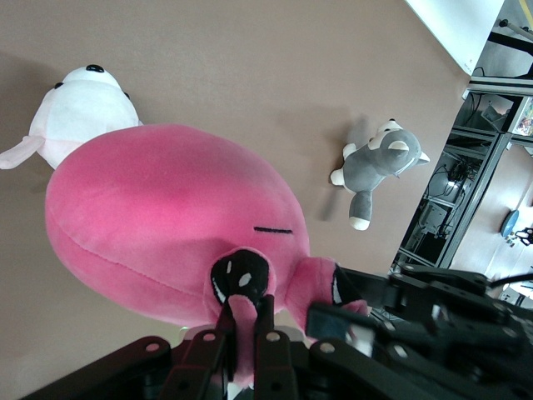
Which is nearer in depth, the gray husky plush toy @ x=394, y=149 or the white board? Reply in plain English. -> The gray husky plush toy is nearer the lens.
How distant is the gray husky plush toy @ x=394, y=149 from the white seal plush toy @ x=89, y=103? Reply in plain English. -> I get 57.0cm.
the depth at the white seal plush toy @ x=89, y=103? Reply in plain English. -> Roughly 30.4cm from the viewpoint.
